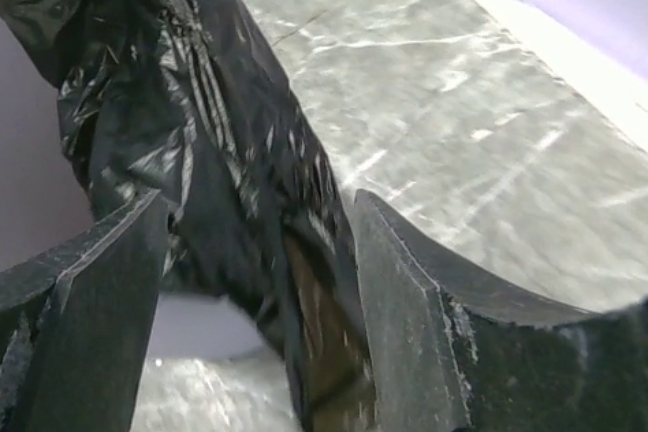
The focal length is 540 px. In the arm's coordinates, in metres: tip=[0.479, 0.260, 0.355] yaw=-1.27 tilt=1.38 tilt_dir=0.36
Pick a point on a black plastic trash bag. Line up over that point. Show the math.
Black plastic trash bag: at (178, 104)
Going straight down, the gripper lands at: (323, 277)
Error right in the image: about -0.055 m
Error up in the image: about 0.069 m
Image right, in the arm's axes = (cos(yaw), sin(yaw)) = (cos(-1.27), sin(-1.27)) = (0.296, -0.955)
Image up, in the arm's axes = (-sin(yaw), cos(yaw)) = (0.955, 0.296)
Move = error right * image right + error up * image up = -0.055 * (0.296, -0.955) + 0.069 * (0.955, 0.296) = (0.050, 0.073) m
New position = tip + move = (0.479, 0.260) + (0.050, 0.073) = (0.529, 0.333) m
Distance to move = sqrt(0.050^2 + 0.073^2) = 0.088 m
Already lined up (within 0.02 m)? 0.088 >= 0.02, so no
